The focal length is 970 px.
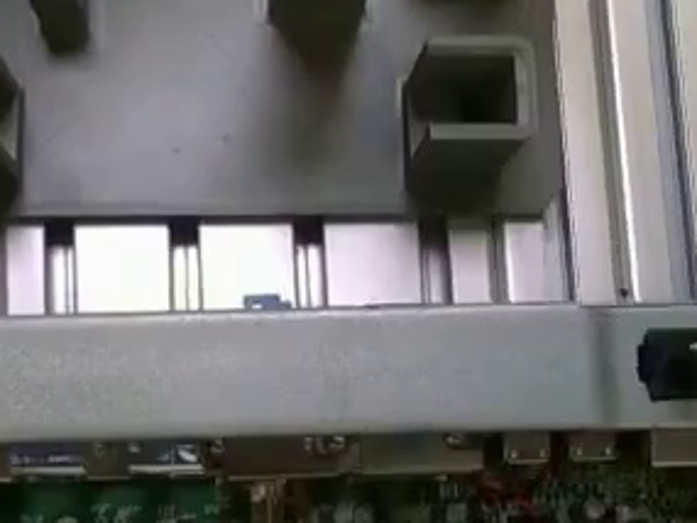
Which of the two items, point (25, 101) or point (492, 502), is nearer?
point (492, 502)

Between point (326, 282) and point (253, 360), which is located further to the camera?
point (326, 282)

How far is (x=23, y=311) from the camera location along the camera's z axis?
0.290 metres

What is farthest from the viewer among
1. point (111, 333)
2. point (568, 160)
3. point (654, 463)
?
point (568, 160)

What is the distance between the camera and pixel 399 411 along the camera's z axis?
0.411 ft

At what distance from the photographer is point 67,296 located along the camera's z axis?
0.967ft

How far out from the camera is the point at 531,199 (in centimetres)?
31.7

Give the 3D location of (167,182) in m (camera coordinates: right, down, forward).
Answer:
(-0.057, -0.025, 0.302)

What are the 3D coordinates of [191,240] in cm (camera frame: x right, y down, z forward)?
(-5.0, -0.6, 30.5)

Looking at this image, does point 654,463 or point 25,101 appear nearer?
point 654,463

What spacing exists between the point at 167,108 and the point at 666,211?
6.41 inches

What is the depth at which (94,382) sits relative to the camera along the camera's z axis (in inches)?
4.76

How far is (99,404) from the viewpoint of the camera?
12.1cm

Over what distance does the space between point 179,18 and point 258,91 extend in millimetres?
35

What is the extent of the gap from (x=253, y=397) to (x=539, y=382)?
0.037 meters

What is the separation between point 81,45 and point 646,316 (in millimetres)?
228

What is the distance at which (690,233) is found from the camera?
0.324m

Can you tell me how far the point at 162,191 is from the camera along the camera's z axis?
30.1cm

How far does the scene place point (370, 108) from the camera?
1.037 ft

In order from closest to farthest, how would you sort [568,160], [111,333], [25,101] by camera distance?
1. [111,333]
2. [25,101]
3. [568,160]

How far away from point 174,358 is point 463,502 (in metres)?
0.171

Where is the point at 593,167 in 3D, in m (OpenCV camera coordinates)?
(0.078, -0.029, 0.326)
